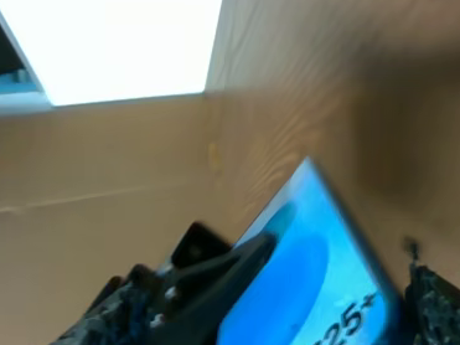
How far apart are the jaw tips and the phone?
Approximately 1.6 cm.
